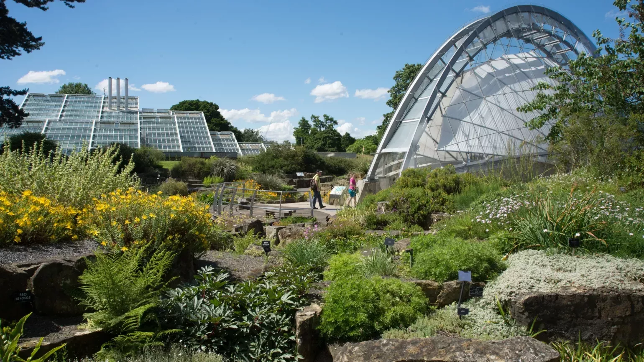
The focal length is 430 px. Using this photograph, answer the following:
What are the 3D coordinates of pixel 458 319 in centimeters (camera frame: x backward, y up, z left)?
(-467, -150, -147)

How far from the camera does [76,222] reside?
6324 millimetres

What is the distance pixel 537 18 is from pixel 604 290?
819 inches

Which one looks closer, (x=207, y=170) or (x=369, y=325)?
(x=369, y=325)

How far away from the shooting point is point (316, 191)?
16844 millimetres

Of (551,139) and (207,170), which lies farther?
(207,170)

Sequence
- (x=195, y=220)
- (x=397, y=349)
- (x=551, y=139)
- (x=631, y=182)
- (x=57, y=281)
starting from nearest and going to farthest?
(x=397, y=349)
(x=57, y=281)
(x=195, y=220)
(x=631, y=182)
(x=551, y=139)

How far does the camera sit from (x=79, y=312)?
470 centimetres

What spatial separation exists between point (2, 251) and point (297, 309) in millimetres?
3488

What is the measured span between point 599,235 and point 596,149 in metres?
8.03

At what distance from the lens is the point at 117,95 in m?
48.2

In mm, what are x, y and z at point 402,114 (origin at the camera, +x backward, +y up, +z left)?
(-19078, 2923, -3569)

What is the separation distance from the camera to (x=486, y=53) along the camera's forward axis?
19.3 m

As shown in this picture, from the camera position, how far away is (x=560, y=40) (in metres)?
22.5

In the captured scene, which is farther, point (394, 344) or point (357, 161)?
point (357, 161)

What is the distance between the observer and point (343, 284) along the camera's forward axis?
4633 mm

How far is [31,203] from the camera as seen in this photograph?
5.80 metres

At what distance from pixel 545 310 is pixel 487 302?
0.60 meters

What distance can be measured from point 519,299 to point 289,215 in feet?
32.5

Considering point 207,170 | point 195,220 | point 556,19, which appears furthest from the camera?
point 207,170

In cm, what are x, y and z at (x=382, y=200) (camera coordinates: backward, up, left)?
(-1151, -53, -162)

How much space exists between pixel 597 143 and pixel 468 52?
785cm

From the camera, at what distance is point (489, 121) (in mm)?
18875
